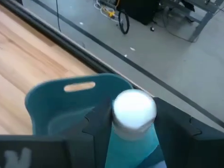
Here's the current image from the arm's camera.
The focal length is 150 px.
<question>Which way is the teal bottle located at (132, 112) from the fingertips, left or right, and how far?</question>
<answer>0.1 inches left</answer>
<question>Is the fingertip distance to the blue bin located at (51, 100) shorter than 10 inches?
(A) Yes (B) No</question>
<answer>(A)</answer>
